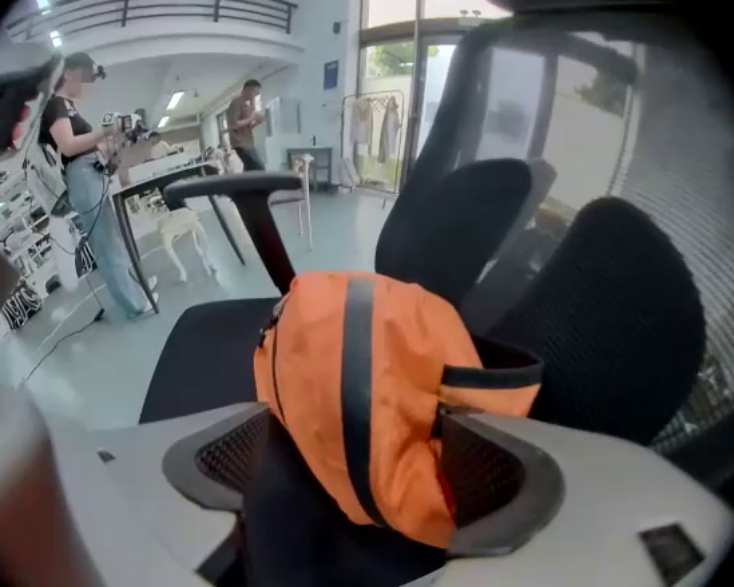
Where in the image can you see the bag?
(362, 369)

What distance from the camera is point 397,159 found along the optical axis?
2.719m

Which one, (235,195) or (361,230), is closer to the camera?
(235,195)

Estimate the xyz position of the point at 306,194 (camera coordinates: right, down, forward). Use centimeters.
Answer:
(-41.3, -70.3, 131.5)

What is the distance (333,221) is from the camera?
212.3 centimetres

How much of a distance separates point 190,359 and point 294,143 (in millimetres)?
4144

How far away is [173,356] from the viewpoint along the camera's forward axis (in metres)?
0.258

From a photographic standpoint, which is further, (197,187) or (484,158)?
(197,187)

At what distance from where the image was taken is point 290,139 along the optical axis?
3031mm

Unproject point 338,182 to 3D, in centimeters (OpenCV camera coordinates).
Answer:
(-44.7, -187.0, 315.9)

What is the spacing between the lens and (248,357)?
0.279 m

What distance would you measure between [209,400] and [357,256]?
1460 mm

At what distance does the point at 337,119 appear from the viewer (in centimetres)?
259.2

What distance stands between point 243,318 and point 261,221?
0.611ft

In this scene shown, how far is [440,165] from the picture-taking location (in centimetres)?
24.2

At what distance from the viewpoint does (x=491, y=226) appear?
17.9 cm

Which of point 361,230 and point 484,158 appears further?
point 361,230

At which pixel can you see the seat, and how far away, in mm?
(203, 344), 286 mm

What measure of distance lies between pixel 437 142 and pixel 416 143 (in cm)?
299.8
